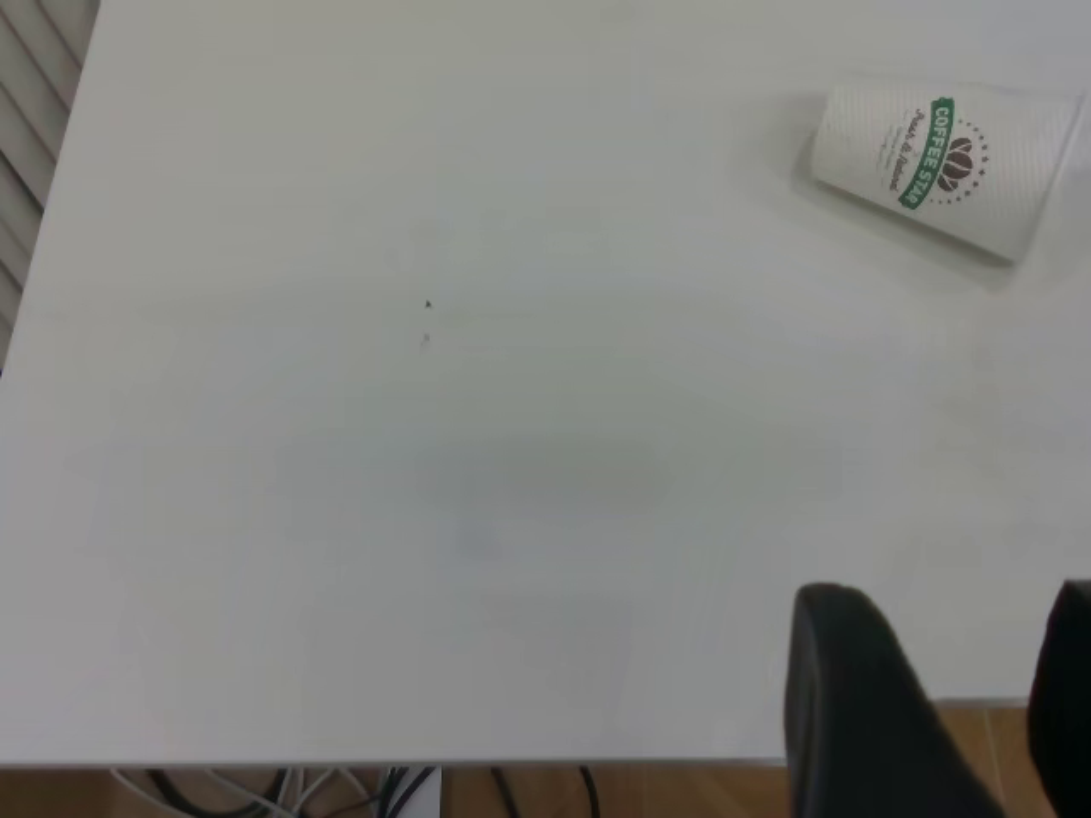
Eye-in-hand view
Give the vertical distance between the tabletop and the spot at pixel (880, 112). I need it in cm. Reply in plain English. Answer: Its height is 3.9 centimetres.
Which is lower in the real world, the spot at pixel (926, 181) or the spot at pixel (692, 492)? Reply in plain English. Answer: The spot at pixel (692, 492) is lower.
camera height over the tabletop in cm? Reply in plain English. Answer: It's 47.2 centimetres up.
